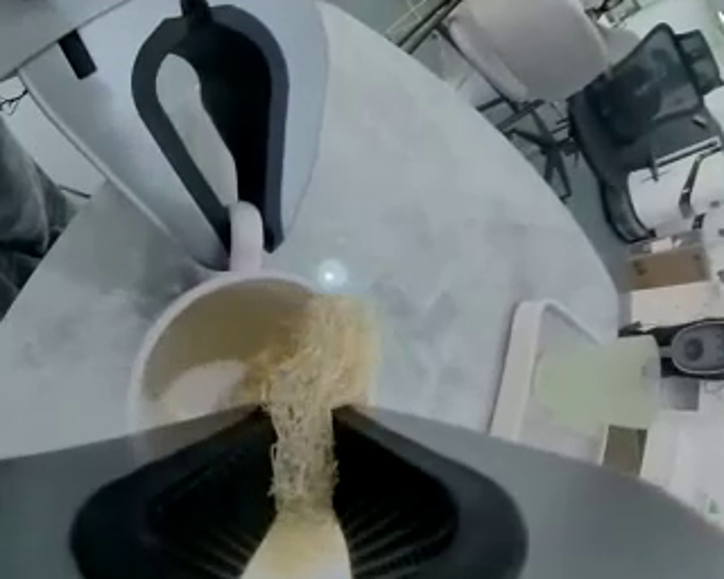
1. Report the point-to-point distance between the spot at 437,367 and the spot at 121,173. Report lengths in millimetres.
252
2. Find the distance between the spot at 231,240 and the camera. Report lengths in millimetres.
112
3. Which is further into the scene, the spot at 121,173 or the spot at 516,71?
spot at 516,71
4. Q: distance between the spot at 365,215 and the spot at 123,57, in millimetres?
195
